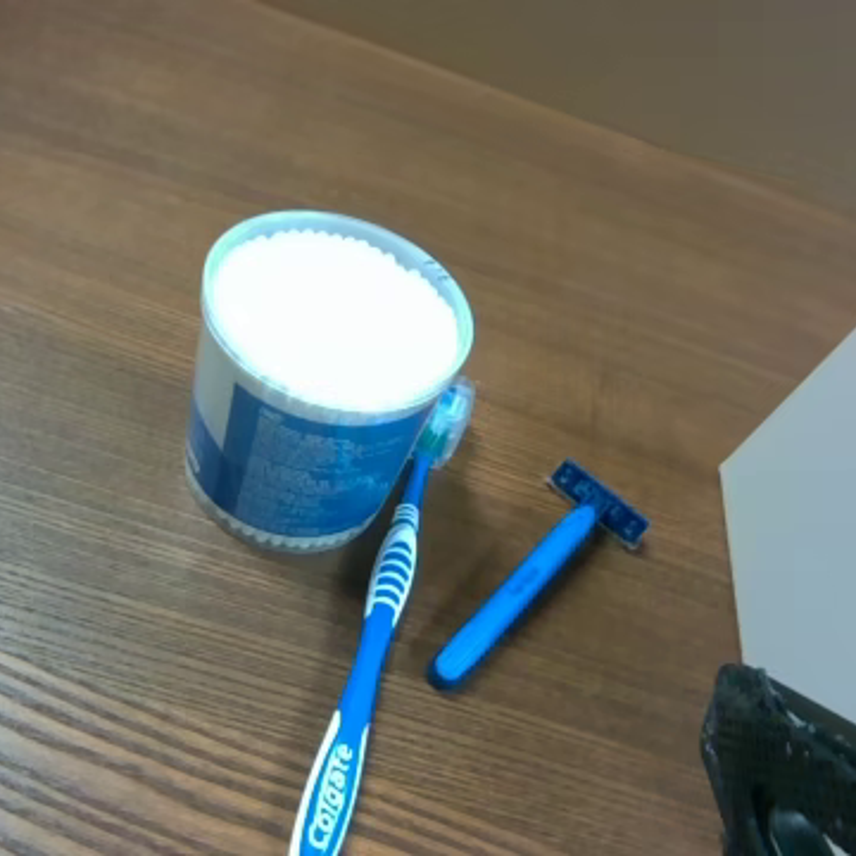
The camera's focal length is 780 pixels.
To move the view from the toothbrush at pixel (329,797) over to the blue razor at pixel (605,510), should the frame pan left or right?
Right.
In a top-to-bottom list of what's in the photo, would the toothbrush at pixel (329,797) be placed ahead of the blue razor at pixel (605,510)?
No.
Which should a helper touch first if told to work through the objects from left to right in this photo, the toothbrush at pixel (329,797) or the blue razor at pixel (605,510)?
The toothbrush.
